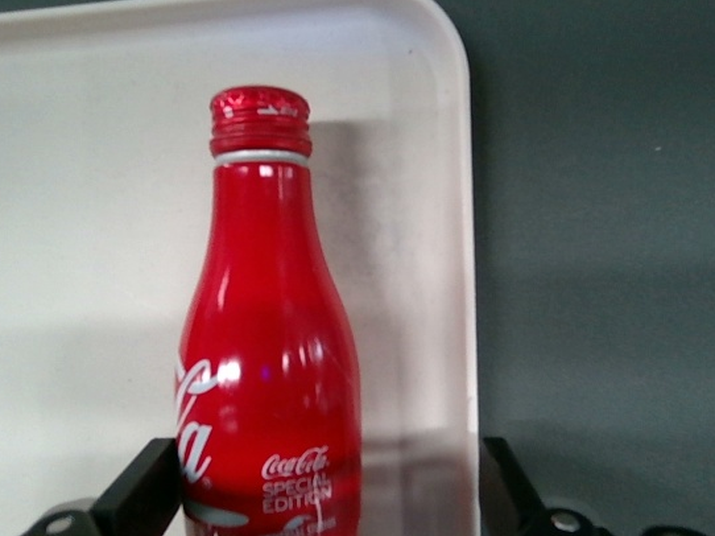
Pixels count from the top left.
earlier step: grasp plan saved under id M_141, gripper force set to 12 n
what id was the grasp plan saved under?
M_141
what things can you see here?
a red coca-cola bottle, a whitish tray, a dark grey-green surface and the black gripper fingers.
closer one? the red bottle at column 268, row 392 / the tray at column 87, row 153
red bottle
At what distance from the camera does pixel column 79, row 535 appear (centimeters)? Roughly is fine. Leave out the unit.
9
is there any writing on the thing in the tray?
yes, there's white writing on it.
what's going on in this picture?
a red coca-cola special edition bottle is in a pale tray on a dark surface, with black gripper fingers at the bottom edge.
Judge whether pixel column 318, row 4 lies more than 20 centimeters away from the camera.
no
